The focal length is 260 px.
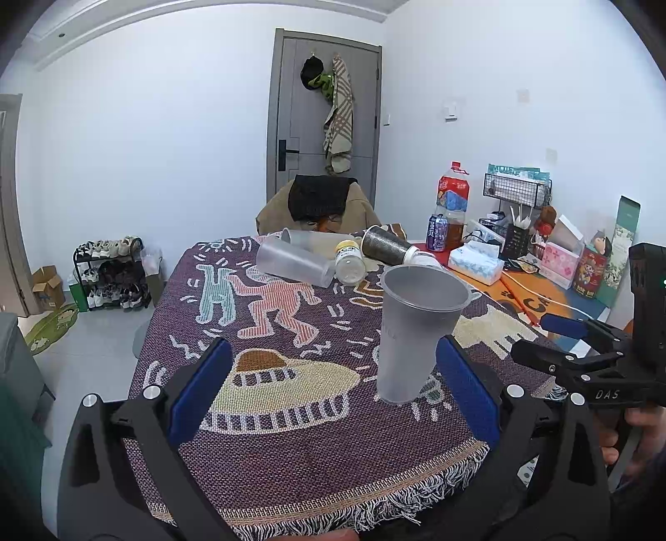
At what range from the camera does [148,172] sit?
1416 mm

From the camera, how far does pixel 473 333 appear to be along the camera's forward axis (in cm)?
38.6

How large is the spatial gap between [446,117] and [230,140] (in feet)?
4.72

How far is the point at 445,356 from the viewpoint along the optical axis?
103 mm

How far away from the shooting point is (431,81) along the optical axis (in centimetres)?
120.7

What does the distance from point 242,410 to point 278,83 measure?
197.7 centimetres

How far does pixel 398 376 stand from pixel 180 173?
1.91 metres

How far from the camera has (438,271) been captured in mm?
258

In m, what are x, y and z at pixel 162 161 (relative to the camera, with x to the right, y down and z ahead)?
(-1.231, -0.758, 1.430)

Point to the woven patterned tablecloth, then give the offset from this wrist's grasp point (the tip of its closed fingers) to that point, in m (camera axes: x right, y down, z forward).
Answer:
(291, 450), offset (-0.041, 0.149, 0.077)

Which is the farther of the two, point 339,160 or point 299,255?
point 339,160

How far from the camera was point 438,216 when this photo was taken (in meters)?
0.76

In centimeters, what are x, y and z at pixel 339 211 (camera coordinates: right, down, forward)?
(3.2, -26.0, 118.8)

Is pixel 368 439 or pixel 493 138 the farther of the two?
pixel 493 138

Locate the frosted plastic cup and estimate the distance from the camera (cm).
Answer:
(418, 333), 20.7 cm

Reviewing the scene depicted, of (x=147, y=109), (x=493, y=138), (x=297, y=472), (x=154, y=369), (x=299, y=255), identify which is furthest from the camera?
(x=147, y=109)

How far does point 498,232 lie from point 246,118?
5.636 feet

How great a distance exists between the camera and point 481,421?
0.07 metres

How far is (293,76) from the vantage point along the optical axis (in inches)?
59.21
